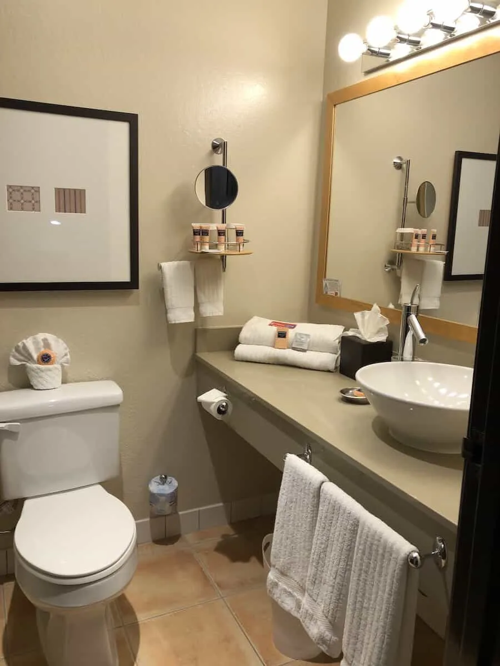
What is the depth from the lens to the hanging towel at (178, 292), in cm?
215.0
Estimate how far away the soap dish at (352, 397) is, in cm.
174.3
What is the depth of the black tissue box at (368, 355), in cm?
194.8
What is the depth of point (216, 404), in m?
2.041
